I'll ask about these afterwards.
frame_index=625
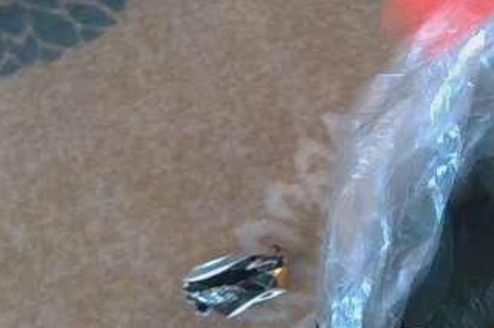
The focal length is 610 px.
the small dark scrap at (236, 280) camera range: 44.7 cm.
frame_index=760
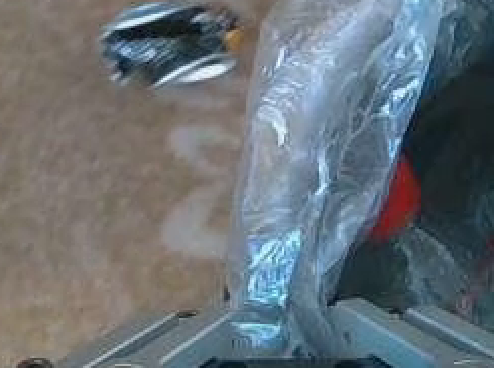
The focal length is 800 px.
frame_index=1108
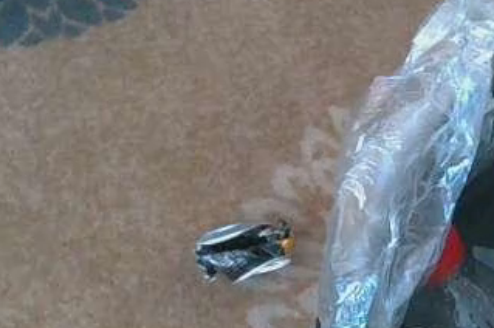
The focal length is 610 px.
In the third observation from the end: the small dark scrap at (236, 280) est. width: 4.4 cm.
